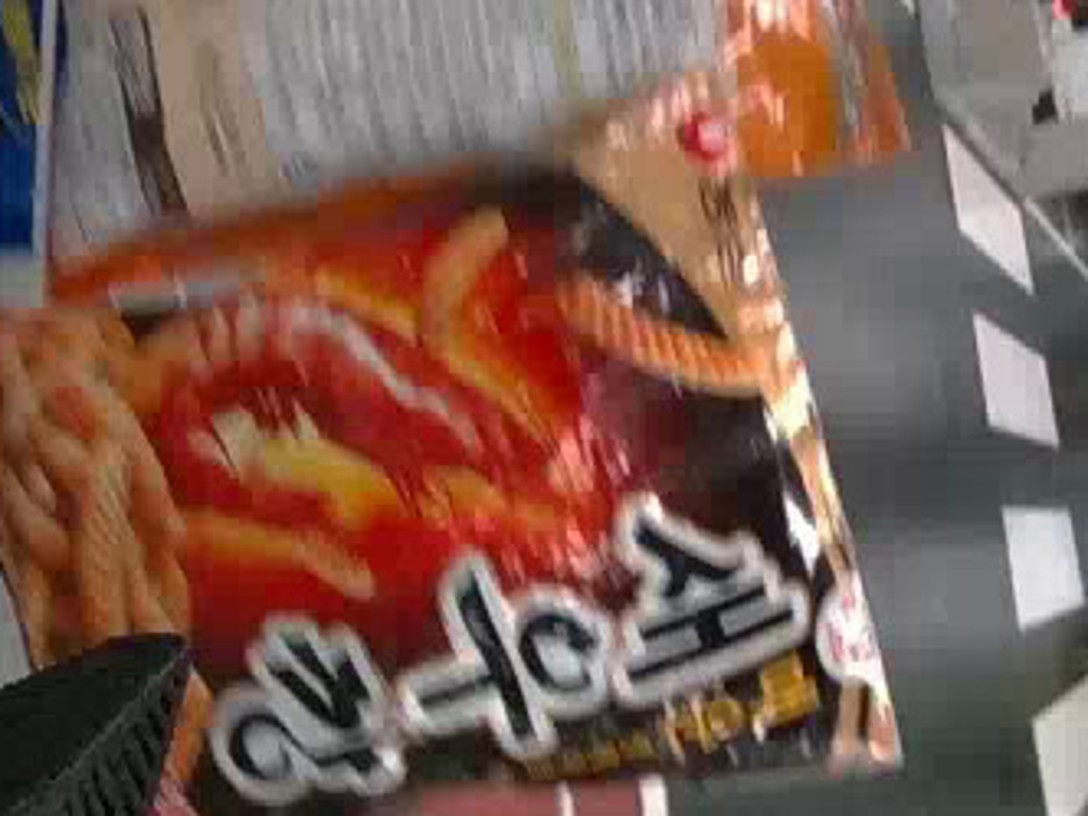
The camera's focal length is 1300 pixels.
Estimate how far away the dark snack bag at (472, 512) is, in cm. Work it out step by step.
Physical size ~ 18.8 cm
Edges: (29, 642), (815, 413)
Size in pixels = sqrt((815 - 29)**2 + (642 - 413)**2) = 819 px
Distance from the camera = focal length * physical size / size in pixels = 1300 * 18.8 / 819 = 29.8 cm
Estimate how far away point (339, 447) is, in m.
0.281
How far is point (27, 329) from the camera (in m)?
0.308
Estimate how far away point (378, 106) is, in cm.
31.3
